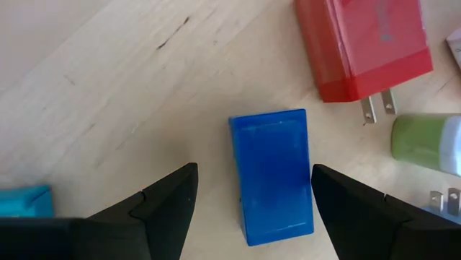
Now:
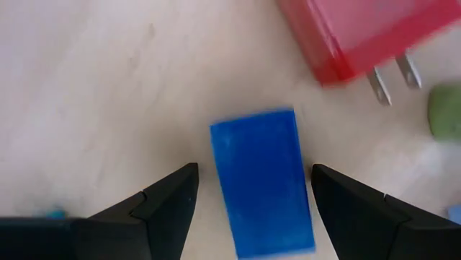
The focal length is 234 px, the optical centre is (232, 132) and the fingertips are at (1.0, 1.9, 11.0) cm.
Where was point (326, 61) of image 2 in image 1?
[338, 81]
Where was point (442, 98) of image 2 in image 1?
[405, 126]
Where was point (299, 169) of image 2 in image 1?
[305, 165]
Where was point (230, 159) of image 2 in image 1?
[248, 149]
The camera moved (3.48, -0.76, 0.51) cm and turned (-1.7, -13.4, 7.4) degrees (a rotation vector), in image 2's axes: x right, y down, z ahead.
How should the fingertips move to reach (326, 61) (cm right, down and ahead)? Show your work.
In image 1: (338, 81)
Lens distortion: small
Corrected for the turn = (338, 81) rotated by (1.7, 13.4, -7.4) degrees = (405, 46)
Disparity in x = 405 - 326 = 79 px
Pixels from centre = 405 - 232 = 173 px
Depth = (focal length * move right - pixels from centre * move ahead) / disparity = (234 * 3.48 - 173 * 0.51) / 79 = (814.32 - 88.23) / 79 = 726.09 / 79 = 9.2 cm
Right of the camera = (x - centre x) * depth / focal length = (326 - 232) * 9.2 / 234 = 3.7 cm
Down from the camera = (y - centre y) * depth / focal length = (61 - 132) * 9.2 / 234 = -2.8 cm
From the fingertips = (right, down, depth) - fingertips = (3.7, -2.8, 9.2) - (1.0, 1.9, 11.0) = (2.7, -4.7, -1.8) cm
Between the fingers? no
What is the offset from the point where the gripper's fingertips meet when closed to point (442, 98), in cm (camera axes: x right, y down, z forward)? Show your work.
In image 1: (405, 126)
Lens distortion: small
Corrected for the turn = (405, 126) rotated by (1.7, 13.4, -7.4) degrees = (507, 85)
Disparity in x = 507 - 442 = 65 px
Pixels from centre = 507 - 232 = 275 px
Depth = (focal length * move right - pixels from centre * move ahead) / disparity = (234 * 3.48 - 275 * 0.51) / 65 = (814.32 - 140.25) / 65 = 674.07 / 65 = 10.4 cm
Right of the camera: about 9.5 cm
Down from the camera: about -1.5 cm
From the fingertips = (right, down, depth) - fingertips = (9.5, -1.5, 10.4) - (1.0, 1.9, 11.0) = (8.5, -3.4, -0.6) cm
Between the fingers? no
